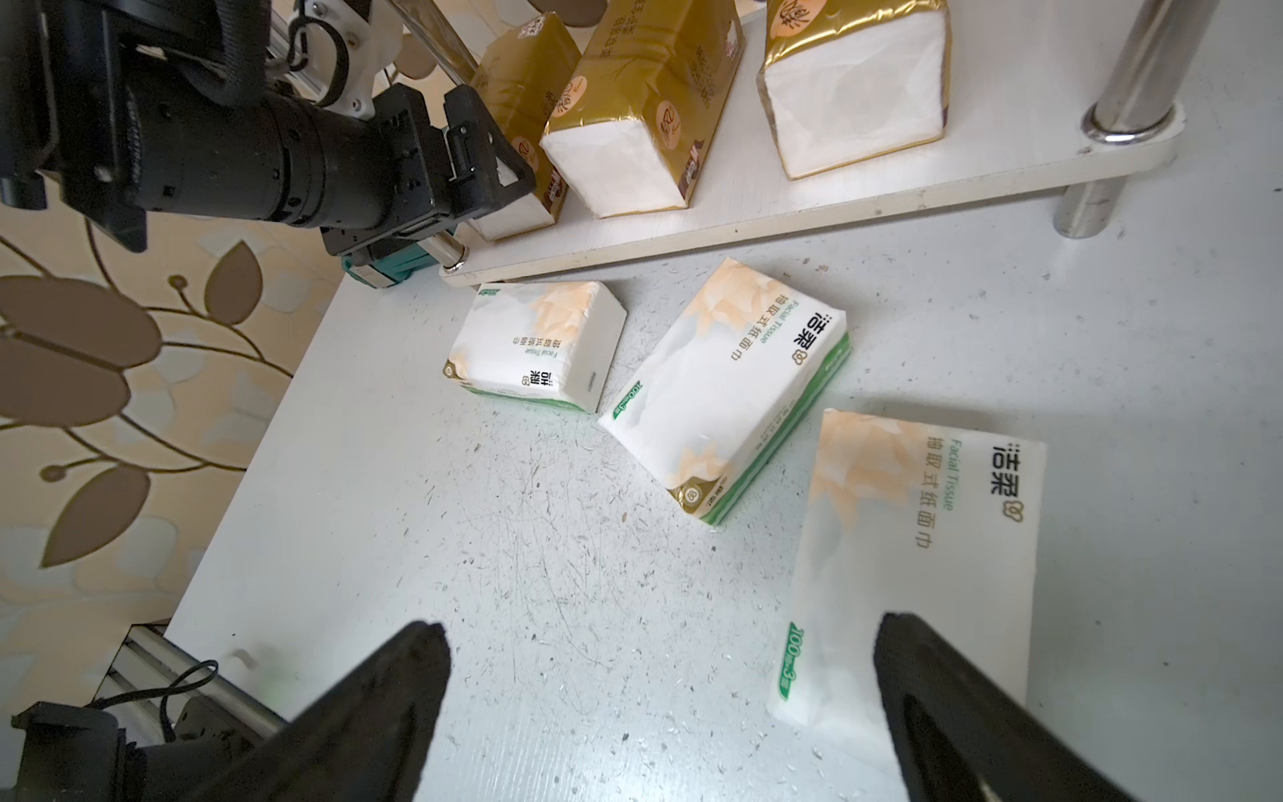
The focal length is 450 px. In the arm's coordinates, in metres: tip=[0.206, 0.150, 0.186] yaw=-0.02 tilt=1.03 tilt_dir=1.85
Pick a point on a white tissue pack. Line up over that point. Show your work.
White tissue pack: pixel (924, 505)
Spot straight below the gripper: (782, 651)
Gap right in the image ≈ 0.069 m
Gap up in the image ≈ 0.052 m
Image right, in the arm's axes = (cos(yaw), sin(yaw)) = (cos(-0.02), sin(-0.02)) = (1.000, -0.020)
Image up, in the arm's axes = (-sin(yaw), cos(yaw)) = (0.020, 1.000)
Move = gap right × image right + gap up × image up = 0.069 × (1.000, -0.020) + 0.052 × (0.020, 1.000) = (0.070, 0.051) m
Goal = tip + move = (0.206, 0.150) + (0.070, 0.051) = (0.276, 0.201) m
Length of the move = √(0.070² + 0.051²) = 0.087 m
Already lined up (within 0.02 m)? 0.087 ≥ 0.02, so no
